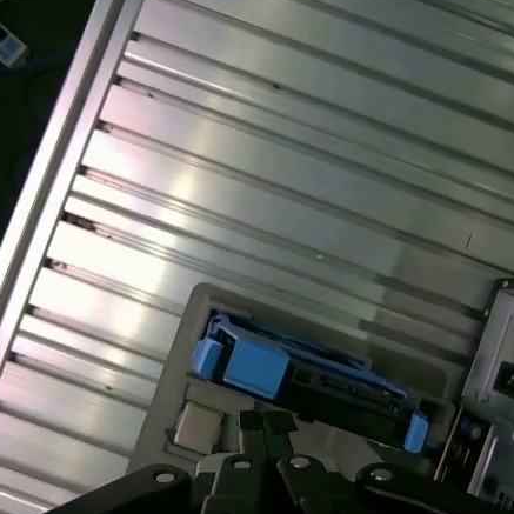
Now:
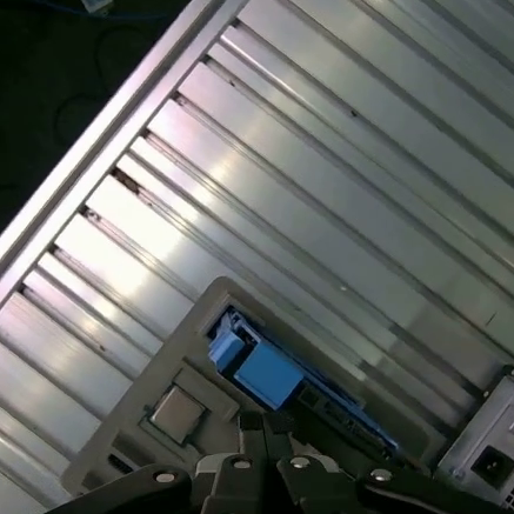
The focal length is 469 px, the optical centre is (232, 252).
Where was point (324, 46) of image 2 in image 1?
[227, 31]
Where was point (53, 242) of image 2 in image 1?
[28, 303]
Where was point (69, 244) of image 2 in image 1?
[44, 299]
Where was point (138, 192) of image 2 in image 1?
[94, 228]
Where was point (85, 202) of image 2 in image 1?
[46, 255]
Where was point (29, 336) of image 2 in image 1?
[35, 400]
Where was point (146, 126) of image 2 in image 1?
[81, 163]
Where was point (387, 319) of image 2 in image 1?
[371, 272]
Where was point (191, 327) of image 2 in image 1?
[185, 341]
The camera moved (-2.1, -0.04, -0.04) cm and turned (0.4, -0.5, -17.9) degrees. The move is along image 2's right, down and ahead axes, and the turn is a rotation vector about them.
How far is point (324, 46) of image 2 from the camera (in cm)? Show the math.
Match in image 1: (227, 31)
Lens distortion: small
With the camera's turn undone = (227, 31) rotated by (-0.4, 0.5, 17.9) degrees = (299, 45)
Disparity in x = 299 − 324 = -25 px
Pixels from centre = 299 − 232 = 67 px
Depth = (focal length × move right − pixels from centre × move ahead) / disparity = (469 × (-2.1) − 67 × (-0.04)) / (-25) = (-984.9 − (-2.68)) / (-25) = -982.22 / (-25) = 39.3 cm
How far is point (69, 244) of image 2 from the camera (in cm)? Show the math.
Match in image 1: (44, 299)
Lens distortion: small
With the camera's turn undone = (44, 299) rotated by (-0.4, 0.5, 17.9) degrees = (43, 243)
Disparity in x = 43 − 69 = -26 px
Pixels from centre = 43 − 232 = -189 px
Depth = (focal length × move right − pixels from centre × move ahead) / disparity = (469 × (-2.1) − (-189) × (-0.04)) / (-26) = (-984.9 − 7.56) / (-26) = -992.46 / (-26) = 38.2 cm
